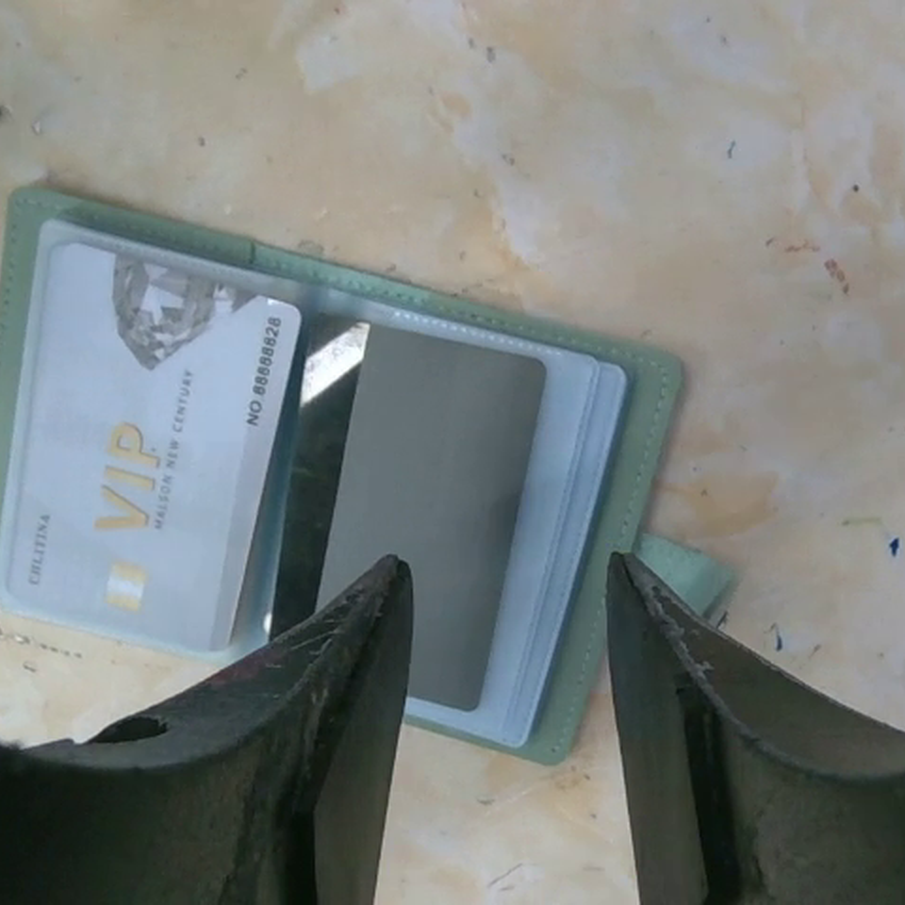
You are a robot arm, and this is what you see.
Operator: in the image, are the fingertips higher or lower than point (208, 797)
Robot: The fingertips are higher in the image.
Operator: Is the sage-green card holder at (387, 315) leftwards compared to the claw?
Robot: Yes
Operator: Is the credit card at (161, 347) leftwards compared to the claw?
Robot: Yes
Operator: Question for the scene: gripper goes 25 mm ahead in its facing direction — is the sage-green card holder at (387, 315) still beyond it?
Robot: Yes
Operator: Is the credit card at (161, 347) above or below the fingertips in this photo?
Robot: In the photo, the credit card at (161, 347) is above the fingertips.
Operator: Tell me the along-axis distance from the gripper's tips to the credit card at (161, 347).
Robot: 5.5 cm or so.
